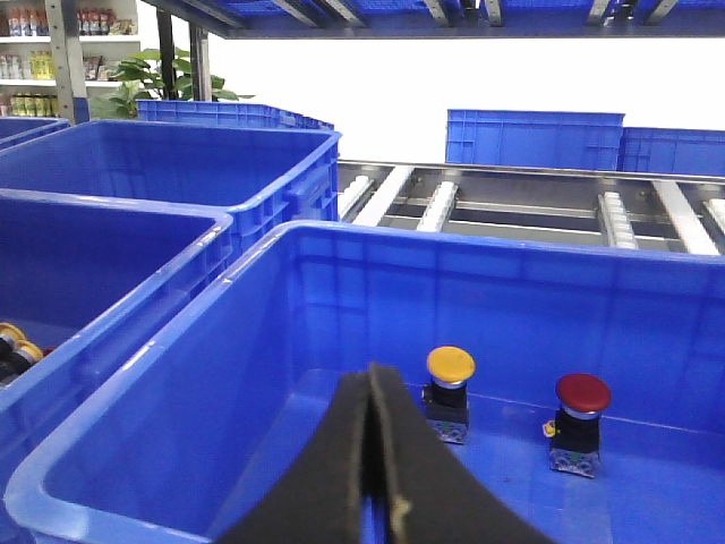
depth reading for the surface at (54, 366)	307 mm
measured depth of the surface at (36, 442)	304 mm
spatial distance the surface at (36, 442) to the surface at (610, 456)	398 mm
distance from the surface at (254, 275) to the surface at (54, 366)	152 mm
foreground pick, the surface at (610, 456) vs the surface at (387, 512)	the surface at (387, 512)
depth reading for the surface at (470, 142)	1210 mm
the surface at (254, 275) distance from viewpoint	424 mm
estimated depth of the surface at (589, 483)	419 mm
